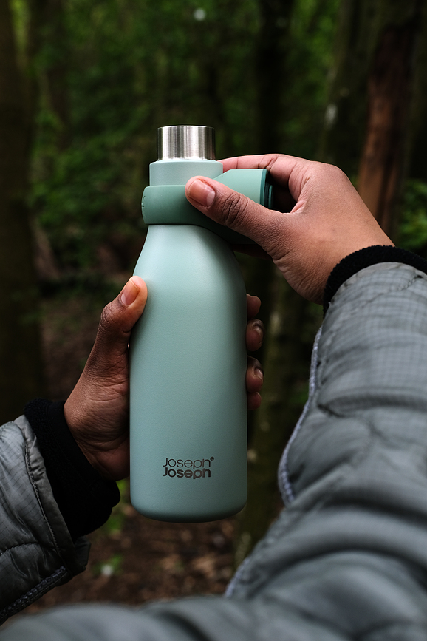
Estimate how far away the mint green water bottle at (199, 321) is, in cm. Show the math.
Edges: (212, 127), (179, 521)
Real size: about 23.9 cm
Apparent size = sqrt((212 - 179)^2 + (521 - 127)^2) = 395 px
Focal length: about 940 px
Distance from the camera = focal length * real size / apparent size = 940 * 23.9 / 395 = 56.9 cm
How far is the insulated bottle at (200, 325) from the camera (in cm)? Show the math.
Edges: (212, 127), (178, 523)
Real size: about 24.1 cm
Apparent size = sqrt((212 - 178)^2 + (523 - 127)^2) = 397 px
Distance from the camera = focal length * real size / apparent size = 940 * 24.1 / 397 = 57.1 cm
